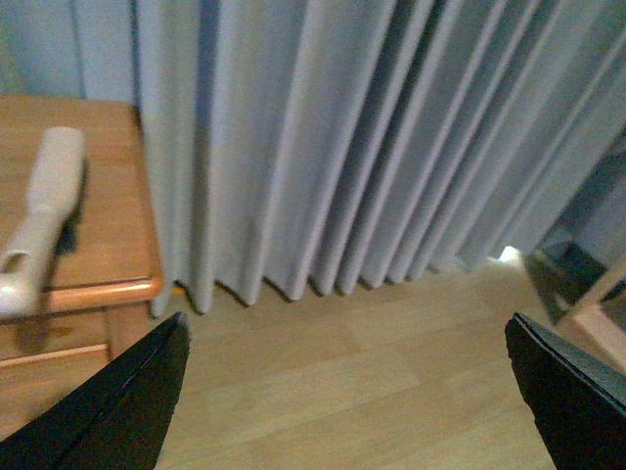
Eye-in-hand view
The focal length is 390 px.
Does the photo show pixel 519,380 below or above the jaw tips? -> below
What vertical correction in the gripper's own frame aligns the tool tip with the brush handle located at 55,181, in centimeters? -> down by 6 centimeters
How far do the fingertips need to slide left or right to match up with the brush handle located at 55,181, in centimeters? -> left by 24 centimeters
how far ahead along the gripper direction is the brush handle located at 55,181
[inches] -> 10 inches
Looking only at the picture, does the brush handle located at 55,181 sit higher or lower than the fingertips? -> higher
